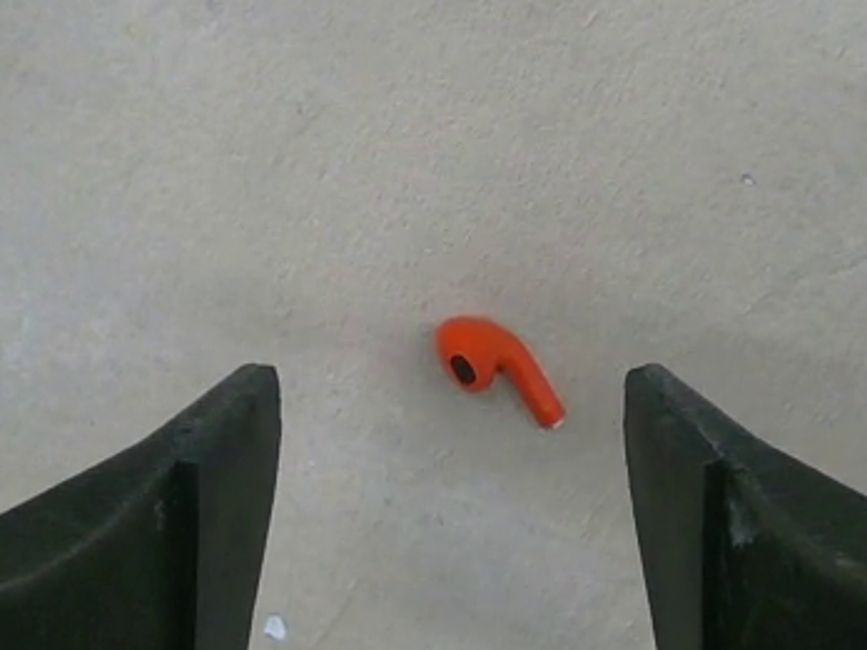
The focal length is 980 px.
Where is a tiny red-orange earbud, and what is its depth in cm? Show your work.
Location: (479, 344)
Opposite edges: (437, 334), (558, 394)
Size in pixels = √((558 - 437)² + (394 - 334)²) = 135 px
Actual size ≈ 2.8 cm
Distance = focal length × actual size / size in pixels = 980 × 2.8 / 135 = 20.3 cm
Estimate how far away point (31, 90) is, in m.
0.19
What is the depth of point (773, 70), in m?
0.19
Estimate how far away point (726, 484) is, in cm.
9.7
